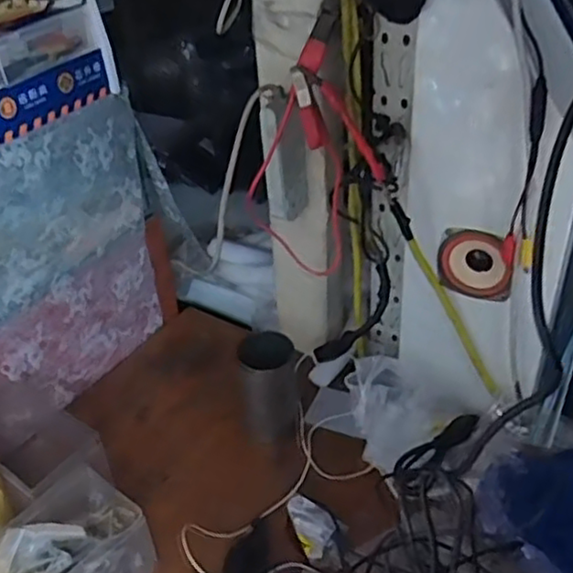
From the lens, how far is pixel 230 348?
2.838 ft

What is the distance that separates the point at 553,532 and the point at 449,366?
0.207 m

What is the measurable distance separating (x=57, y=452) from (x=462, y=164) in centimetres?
53.8

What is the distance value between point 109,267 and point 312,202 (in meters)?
0.269

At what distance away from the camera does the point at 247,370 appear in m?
0.707

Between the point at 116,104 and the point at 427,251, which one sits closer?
the point at 427,251

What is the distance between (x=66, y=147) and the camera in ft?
2.380

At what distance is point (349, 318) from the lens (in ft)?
2.754

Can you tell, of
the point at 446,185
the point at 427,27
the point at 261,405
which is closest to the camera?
the point at 427,27

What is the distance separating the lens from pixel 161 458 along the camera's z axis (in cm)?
75.4

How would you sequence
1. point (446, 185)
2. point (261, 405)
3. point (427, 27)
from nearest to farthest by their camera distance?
point (427, 27) < point (446, 185) < point (261, 405)

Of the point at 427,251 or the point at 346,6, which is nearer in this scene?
the point at 346,6

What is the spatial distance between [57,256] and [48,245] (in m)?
0.019

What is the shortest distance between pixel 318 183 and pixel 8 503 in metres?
0.460

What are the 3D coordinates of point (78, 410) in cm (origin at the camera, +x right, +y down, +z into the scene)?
(-25.9, 15.5, 81.1)

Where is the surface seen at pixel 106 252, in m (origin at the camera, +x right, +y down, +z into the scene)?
(-0.221, -0.040, 0.816)

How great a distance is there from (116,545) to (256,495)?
0.161 meters

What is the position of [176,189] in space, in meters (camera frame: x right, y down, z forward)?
(-0.206, -0.177, 1.250)

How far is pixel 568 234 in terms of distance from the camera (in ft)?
2.205

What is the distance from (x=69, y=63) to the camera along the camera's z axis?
2.369ft

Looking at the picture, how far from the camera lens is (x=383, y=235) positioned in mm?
774

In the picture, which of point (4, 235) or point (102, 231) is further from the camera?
point (102, 231)

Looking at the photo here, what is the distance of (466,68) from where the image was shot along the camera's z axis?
57.7 cm
